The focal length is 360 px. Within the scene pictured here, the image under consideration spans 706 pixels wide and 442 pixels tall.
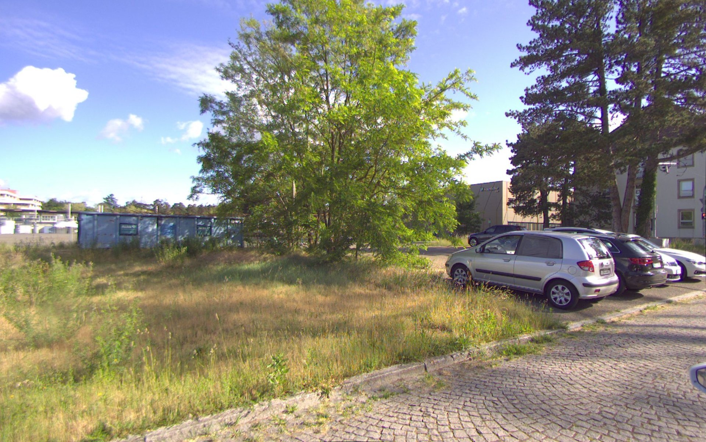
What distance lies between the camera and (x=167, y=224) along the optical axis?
52.6 feet

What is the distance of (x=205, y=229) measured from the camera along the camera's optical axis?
1697 cm

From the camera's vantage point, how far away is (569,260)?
717 cm

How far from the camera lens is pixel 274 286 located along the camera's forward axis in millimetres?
8355

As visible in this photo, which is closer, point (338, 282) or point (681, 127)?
point (338, 282)

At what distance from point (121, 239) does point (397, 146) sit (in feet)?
39.8

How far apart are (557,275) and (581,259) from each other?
1.74 feet

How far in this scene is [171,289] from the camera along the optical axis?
7757mm

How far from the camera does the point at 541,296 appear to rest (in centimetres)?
807

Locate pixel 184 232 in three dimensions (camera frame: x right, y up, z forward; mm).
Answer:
(-7778, -386, 16423)

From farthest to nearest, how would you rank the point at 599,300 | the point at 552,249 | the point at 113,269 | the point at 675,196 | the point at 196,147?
the point at 675,196 → the point at 196,147 → the point at 113,269 → the point at 599,300 → the point at 552,249

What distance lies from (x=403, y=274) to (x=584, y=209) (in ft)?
149

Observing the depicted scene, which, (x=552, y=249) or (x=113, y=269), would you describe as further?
(x=113, y=269)

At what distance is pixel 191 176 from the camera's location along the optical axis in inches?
632

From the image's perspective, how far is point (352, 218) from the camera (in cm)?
1023

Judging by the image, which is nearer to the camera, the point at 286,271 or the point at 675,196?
the point at 286,271

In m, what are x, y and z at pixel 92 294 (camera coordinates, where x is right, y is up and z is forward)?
(-5.56, -1.45, 7.66)

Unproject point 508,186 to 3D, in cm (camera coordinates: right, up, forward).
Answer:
(2434, 574, 5758)

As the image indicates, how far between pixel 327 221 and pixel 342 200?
488 cm

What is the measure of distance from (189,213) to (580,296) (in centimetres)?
1567

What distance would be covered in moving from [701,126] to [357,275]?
22176mm

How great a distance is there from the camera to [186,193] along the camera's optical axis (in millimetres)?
13029

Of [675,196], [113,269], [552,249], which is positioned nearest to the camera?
[552,249]
